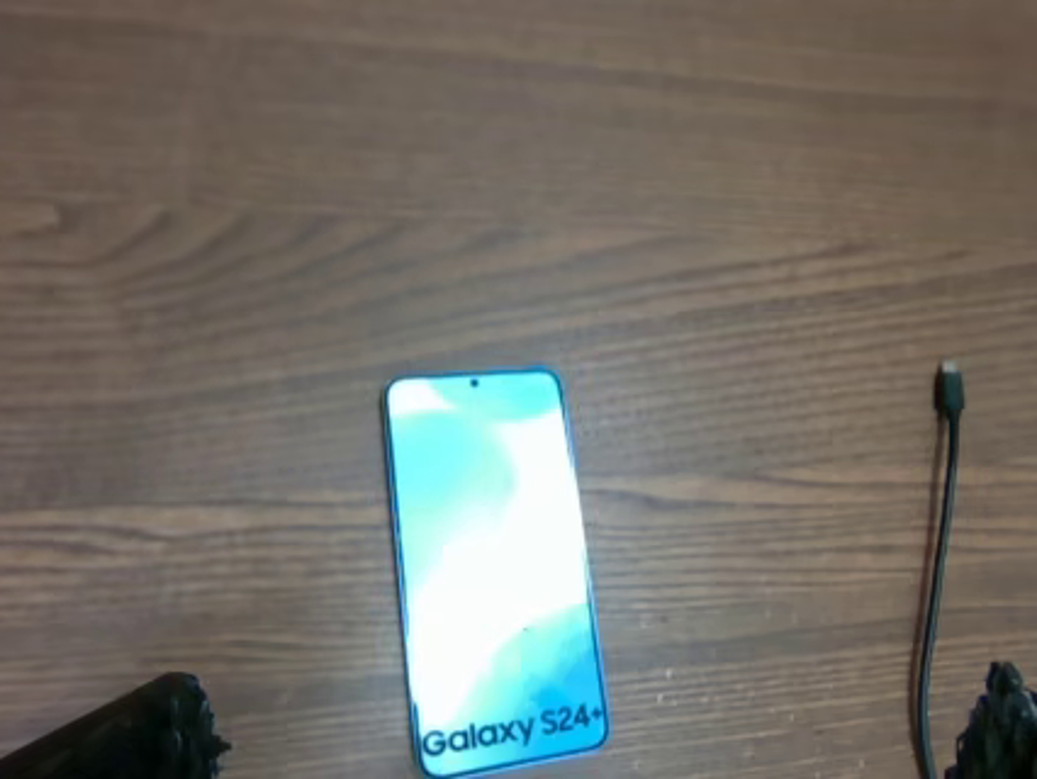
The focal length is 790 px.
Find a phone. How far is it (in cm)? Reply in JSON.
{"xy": [505, 665], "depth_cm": 30.9}
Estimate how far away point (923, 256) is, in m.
0.431
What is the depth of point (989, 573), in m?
0.393
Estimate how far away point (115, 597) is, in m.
0.286
